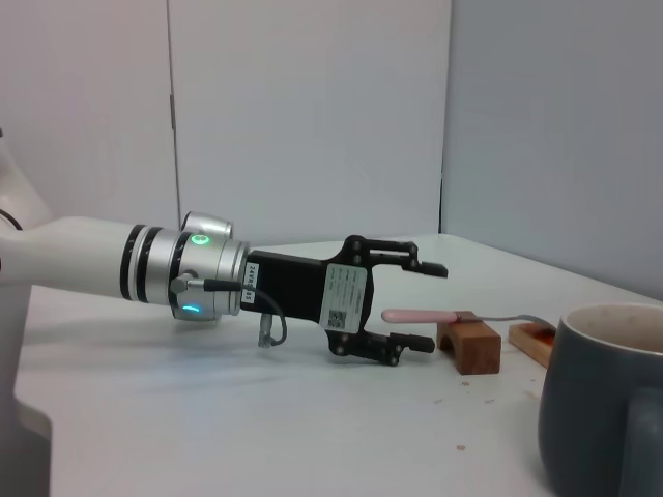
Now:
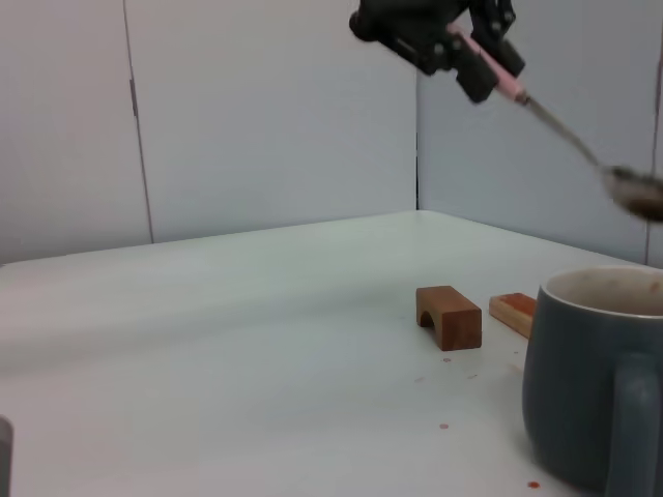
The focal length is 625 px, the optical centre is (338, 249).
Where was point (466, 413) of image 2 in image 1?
[483, 437]
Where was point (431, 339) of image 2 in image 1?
[451, 362]
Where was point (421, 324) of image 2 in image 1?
[441, 347]
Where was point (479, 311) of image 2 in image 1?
[498, 338]
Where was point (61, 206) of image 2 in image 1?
[97, 213]
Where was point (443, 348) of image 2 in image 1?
[462, 372]
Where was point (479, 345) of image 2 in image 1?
[497, 371]
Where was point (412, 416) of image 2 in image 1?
[431, 436]
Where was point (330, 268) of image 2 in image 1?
hidden
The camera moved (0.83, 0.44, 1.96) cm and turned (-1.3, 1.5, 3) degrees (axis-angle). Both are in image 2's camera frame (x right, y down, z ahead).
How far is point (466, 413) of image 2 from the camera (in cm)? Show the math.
Same point in image 1: (483, 437)
Lens distortion: small
Corrected for the turn = (483, 437) rotated by (1.3, -1.5, -3) degrees = (474, 413)
Shift in x = 474 - 466 = 8 px, too small to triangulate
Depth ≈ 36.2 cm
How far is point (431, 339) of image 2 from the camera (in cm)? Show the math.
Same point in image 1: (451, 362)
Lens distortion: small
Corrected for the turn = (451, 362) rotated by (1.3, -1.5, -3) degrees = (439, 341)
Shift in x = 439 - 431 = 8 px, too small to triangulate
Depth ≈ 47.4 cm
